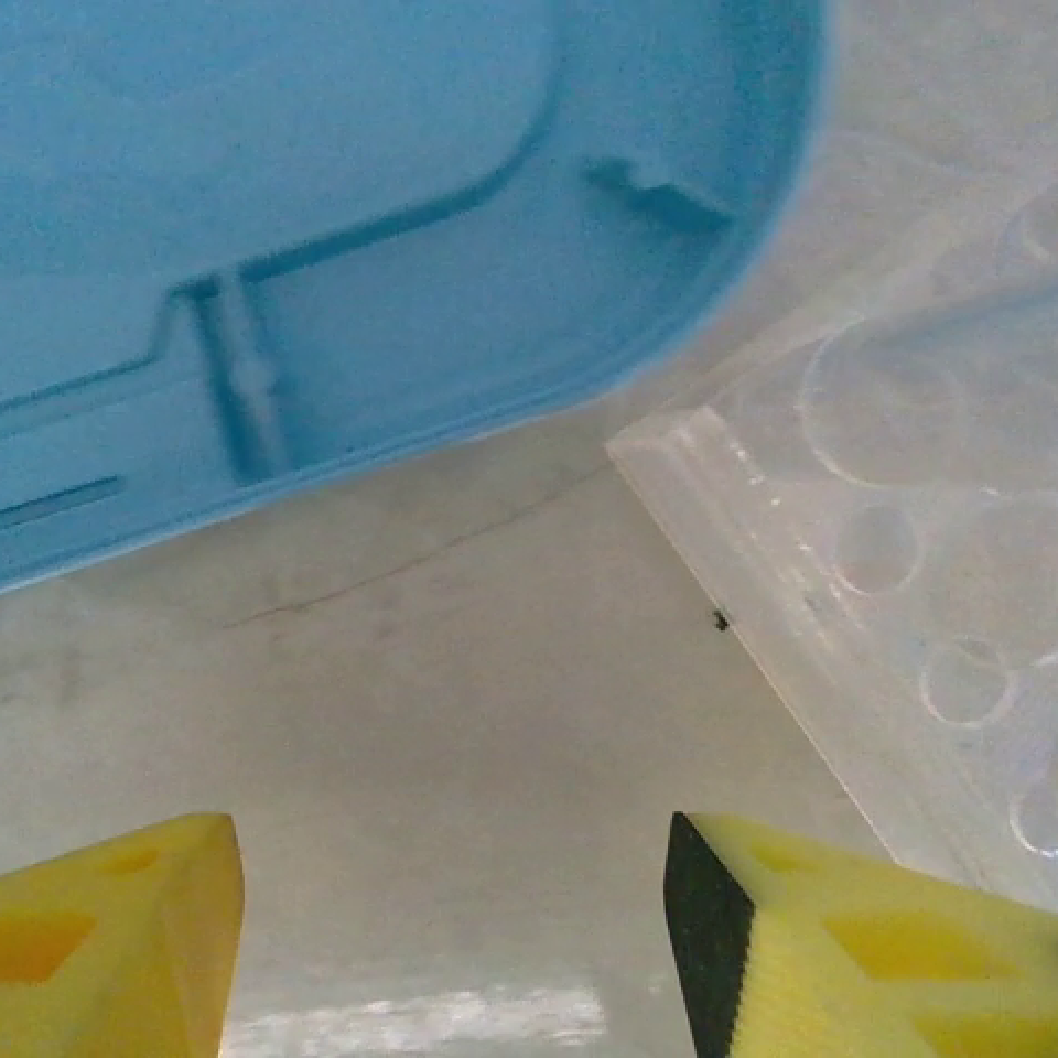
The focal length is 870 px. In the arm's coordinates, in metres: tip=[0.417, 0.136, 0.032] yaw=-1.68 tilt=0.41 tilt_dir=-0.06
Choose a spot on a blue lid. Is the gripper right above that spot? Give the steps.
Blue lid: pixel (188, 223)
Where the gripper would land: (457, 805)
Gap right in the picture: about -0.029 m
Gap up in the picture: about 0.070 m
Picture right, in the arm's axes = (cos(yaw), sin(yaw)) = (cos(-1.68), sin(-1.68)) = (-0.109, -0.994)
Picture up, in the arm's axes = (-sin(yaw), cos(yaw)) = (0.994, -0.109)
Move = gap right * picture right + gap up * picture up = -0.029 * (-0.109, -0.994) + 0.070 * (0.994, -0.109) = (0.073, 0.021) m
Goal = tip + move = (0.417, 0.136) + (0.073, 0.021) = (0.490, 0.157) m
Distance to move = sqrt(0.073^2 + 0.021^2) = 0.076 m
Lined up (within 0.02 m)? 0.076 >= 0.02, so no
